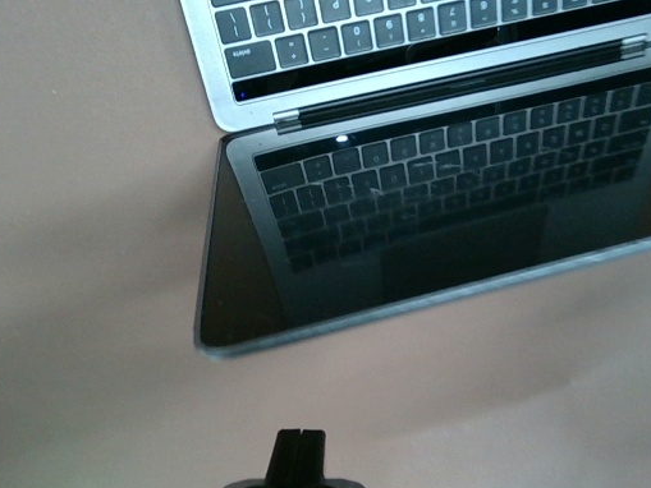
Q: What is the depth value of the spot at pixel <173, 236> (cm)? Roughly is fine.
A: 32 cm or so.
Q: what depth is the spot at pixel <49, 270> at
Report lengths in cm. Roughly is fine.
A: It's roughly 31 cm from the lens.
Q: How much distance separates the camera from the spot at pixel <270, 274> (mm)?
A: It's about 144 mm away.
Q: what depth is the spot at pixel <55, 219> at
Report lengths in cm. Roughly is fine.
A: 30 cm.
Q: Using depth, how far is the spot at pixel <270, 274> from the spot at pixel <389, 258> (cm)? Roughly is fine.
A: It's about 3 cm.
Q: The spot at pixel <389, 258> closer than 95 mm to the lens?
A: No.
